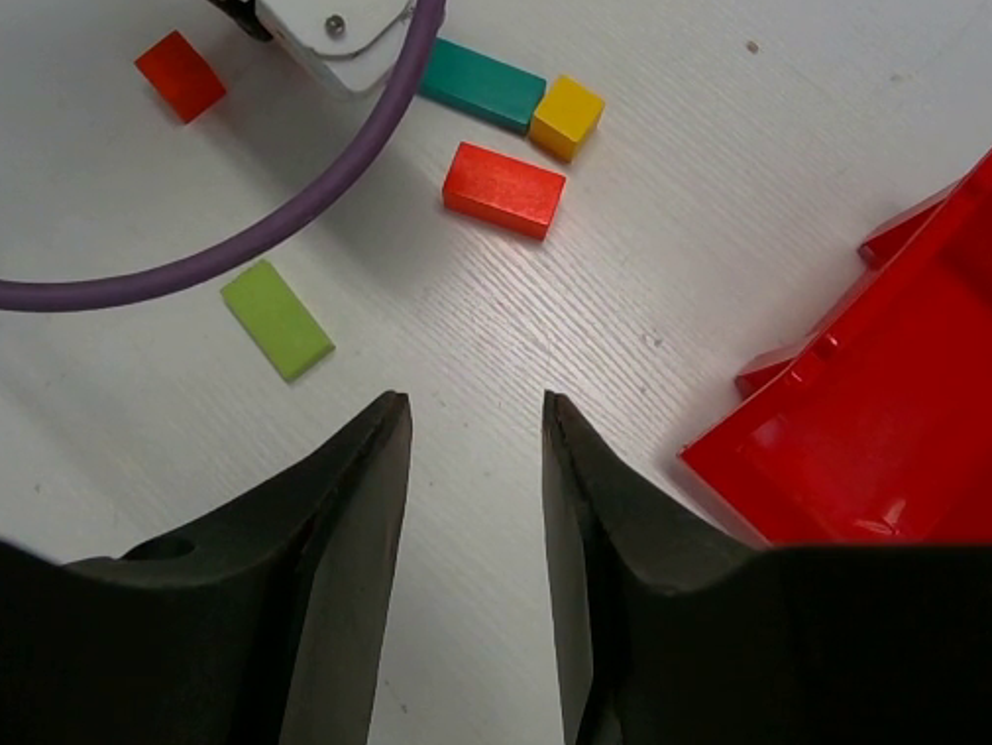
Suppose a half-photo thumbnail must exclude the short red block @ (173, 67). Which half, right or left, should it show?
right
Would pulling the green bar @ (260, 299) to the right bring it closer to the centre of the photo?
yes
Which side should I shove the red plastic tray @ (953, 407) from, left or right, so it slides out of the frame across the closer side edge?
left
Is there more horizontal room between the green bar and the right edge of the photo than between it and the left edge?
yes
